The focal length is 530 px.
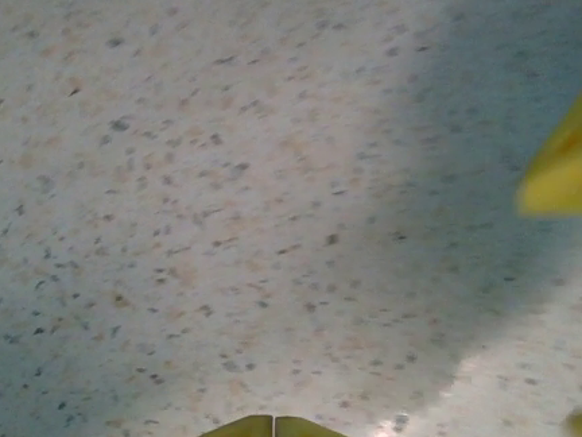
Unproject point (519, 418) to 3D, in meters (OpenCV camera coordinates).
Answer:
(0.078, 0.069, 0.178)

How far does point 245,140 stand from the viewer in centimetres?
16.7

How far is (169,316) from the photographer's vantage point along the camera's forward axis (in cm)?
15.1

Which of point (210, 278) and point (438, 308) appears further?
point (438, 308)

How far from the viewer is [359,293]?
0.556 feet

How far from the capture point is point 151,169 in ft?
0.516

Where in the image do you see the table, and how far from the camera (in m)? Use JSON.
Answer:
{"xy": [240, 267], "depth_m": 0.160}

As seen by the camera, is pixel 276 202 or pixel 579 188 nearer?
pixel 579 188

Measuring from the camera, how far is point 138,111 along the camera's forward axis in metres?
0.159

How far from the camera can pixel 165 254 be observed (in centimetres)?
15.4

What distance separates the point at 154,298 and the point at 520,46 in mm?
164

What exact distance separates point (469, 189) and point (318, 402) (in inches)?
3.57

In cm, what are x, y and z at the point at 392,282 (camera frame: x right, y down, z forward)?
(3.3, 2.1, 17.3)

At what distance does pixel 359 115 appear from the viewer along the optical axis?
181 mm

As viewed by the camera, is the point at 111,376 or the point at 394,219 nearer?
the point at 111,376

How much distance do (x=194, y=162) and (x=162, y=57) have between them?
0.113 ft

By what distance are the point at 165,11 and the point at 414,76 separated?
87 millimetres

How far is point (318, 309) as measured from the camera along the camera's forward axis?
6.47 inches
